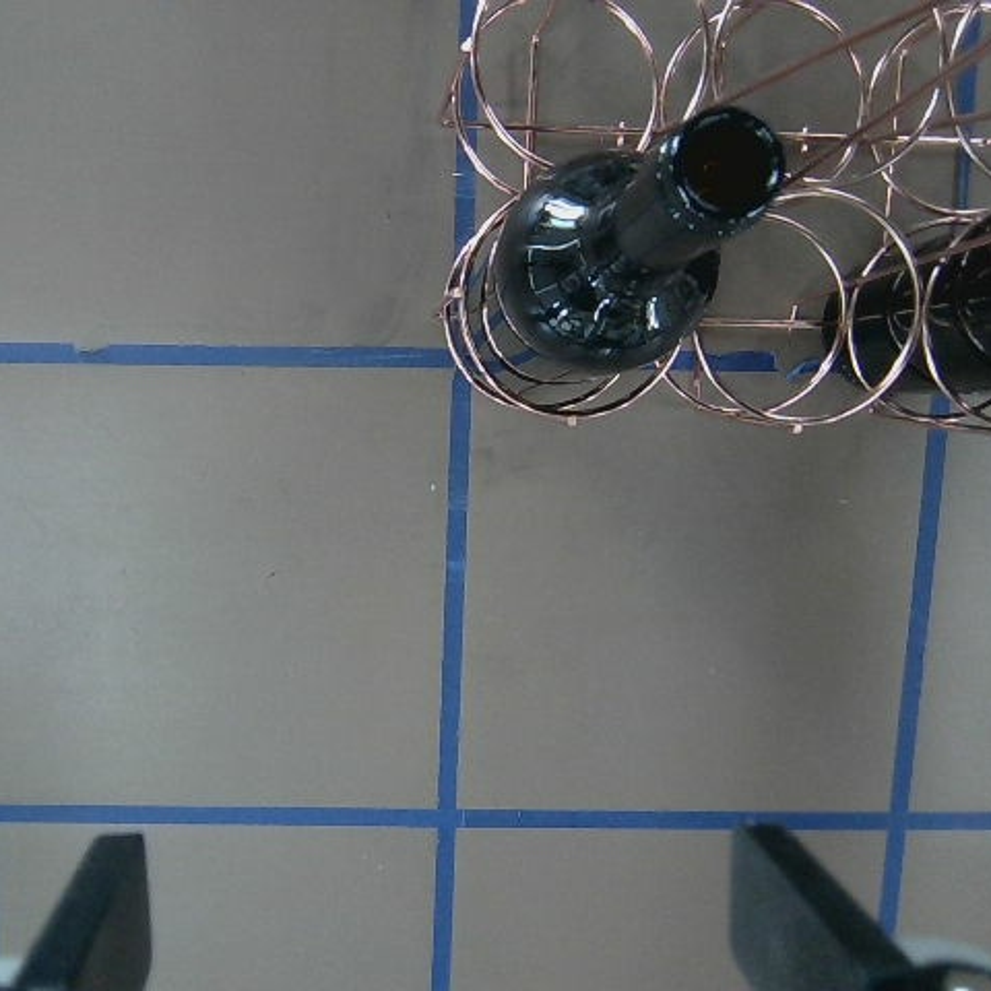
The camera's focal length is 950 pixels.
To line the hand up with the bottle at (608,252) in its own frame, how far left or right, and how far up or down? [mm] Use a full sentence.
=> Aligning the claw with the bottle at (608,252) in gripper coordinates takes 58 millimetres right and 117 millimetres up.
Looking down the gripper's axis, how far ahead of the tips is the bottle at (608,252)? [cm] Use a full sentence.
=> For the fingertips to be even with the bottle at (608,252), the arm must advance 12.6 centimetres.
